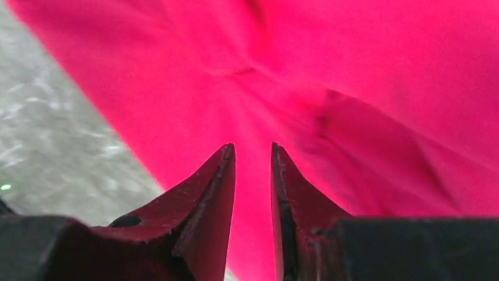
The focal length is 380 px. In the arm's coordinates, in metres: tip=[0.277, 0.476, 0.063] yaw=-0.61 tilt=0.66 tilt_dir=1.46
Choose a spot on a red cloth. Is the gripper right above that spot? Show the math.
Red cloth: pixel (368, 25)
Going straight down, the gripper lands at: (280, 125)
Offset right in the image ≈ 0.039 m
Offset up in the image ≈ 0.049 m
Image right, in the arm's axes = (cos(yaw), sin(yaw)) = (cos(-0.61), sin(-0.61)) = (0.820, -0.573)
Image up, in the arm's axes = (-sin(yaw), cos(yaw)) = (0.573, 0.820)
Move = offset right × image right + offset up × image up = 0.039 × (0.820, -0.573) + 0.049 × (0.573, 0.820) = (0.060, 0.018) m
Goal = tip + move = (0.277, 0.476) + (0.060, 0.018) = (0.337, 0.494) m
Distance to move = √(0.060² + 0.018²) = 0.063 m
Lined up (within 0.02 m)? 0.063 ≥ 0.02, so no
